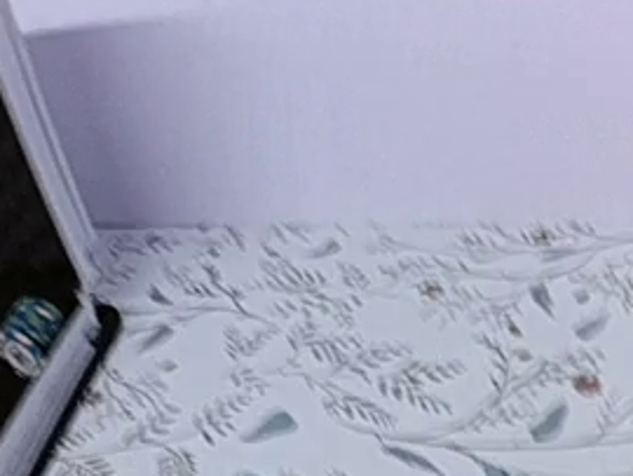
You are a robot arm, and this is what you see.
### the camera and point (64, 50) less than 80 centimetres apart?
Yes.

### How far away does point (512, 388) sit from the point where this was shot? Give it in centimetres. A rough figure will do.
42 centimetres.

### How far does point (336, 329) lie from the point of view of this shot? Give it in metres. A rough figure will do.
Around 0.49 metres.

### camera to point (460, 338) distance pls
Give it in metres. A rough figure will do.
About 0.46 metres.

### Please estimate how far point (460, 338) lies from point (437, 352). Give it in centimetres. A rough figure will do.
About 2 centimetres.

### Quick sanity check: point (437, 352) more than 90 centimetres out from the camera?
No.

